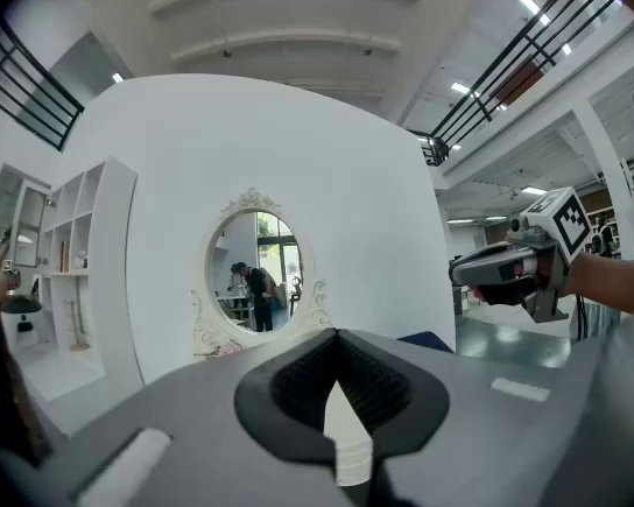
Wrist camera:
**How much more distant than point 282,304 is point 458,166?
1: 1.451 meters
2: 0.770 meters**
1

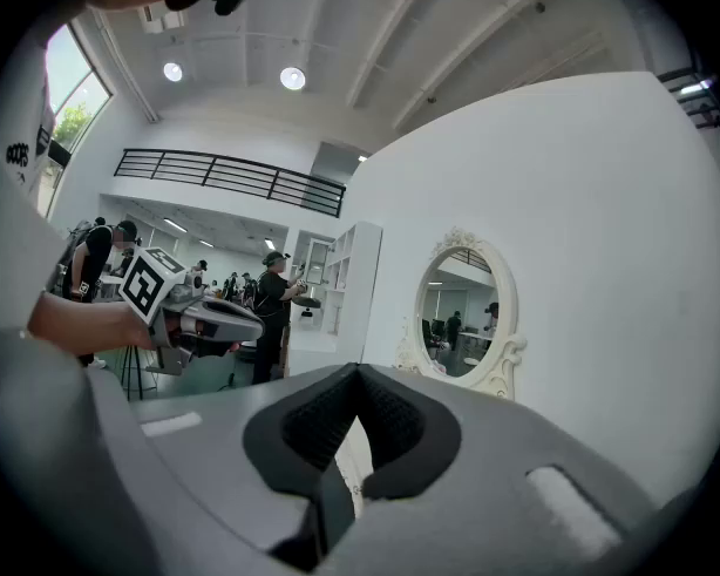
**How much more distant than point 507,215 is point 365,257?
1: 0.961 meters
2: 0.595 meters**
1

